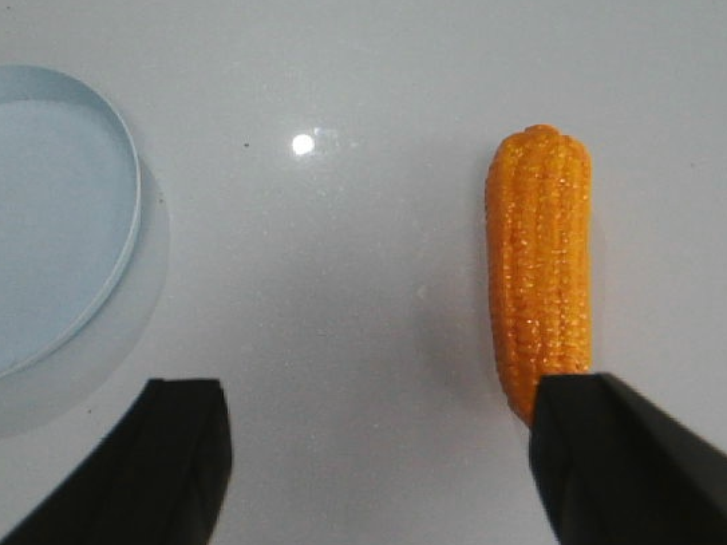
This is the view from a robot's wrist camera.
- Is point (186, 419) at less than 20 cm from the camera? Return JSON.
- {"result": true}
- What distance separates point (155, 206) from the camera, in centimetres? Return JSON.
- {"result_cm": 35.4}
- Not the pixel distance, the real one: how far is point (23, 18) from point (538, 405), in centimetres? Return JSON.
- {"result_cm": 42.7}
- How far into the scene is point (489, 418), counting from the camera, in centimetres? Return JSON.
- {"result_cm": 29.8}
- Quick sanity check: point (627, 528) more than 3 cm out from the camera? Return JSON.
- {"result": true}
